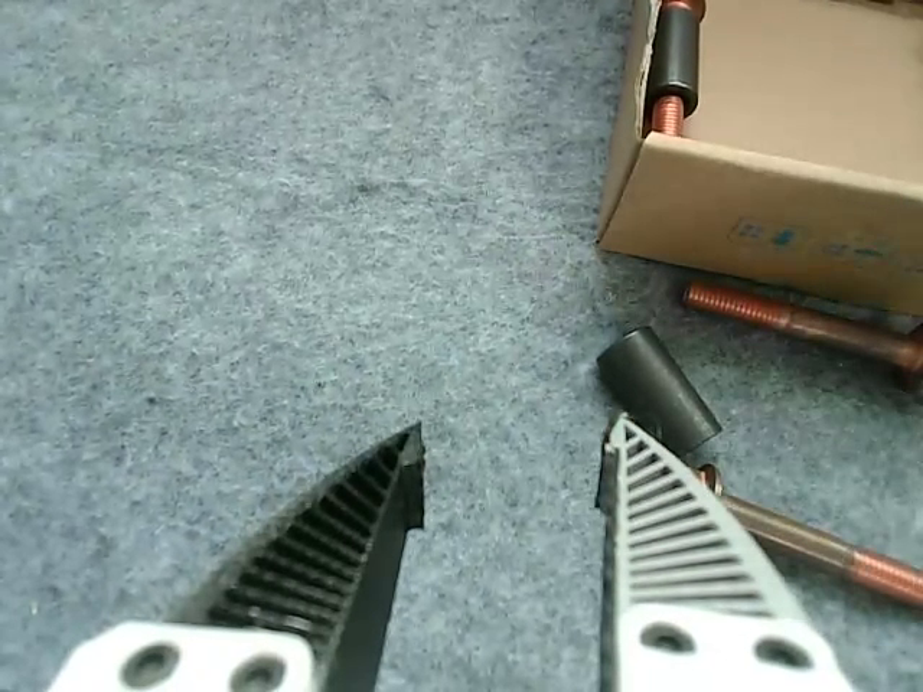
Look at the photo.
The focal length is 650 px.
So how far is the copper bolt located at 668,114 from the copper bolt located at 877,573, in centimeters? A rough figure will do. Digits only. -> 14
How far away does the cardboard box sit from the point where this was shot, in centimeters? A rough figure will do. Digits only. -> 15
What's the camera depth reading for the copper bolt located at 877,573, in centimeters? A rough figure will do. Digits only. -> 16
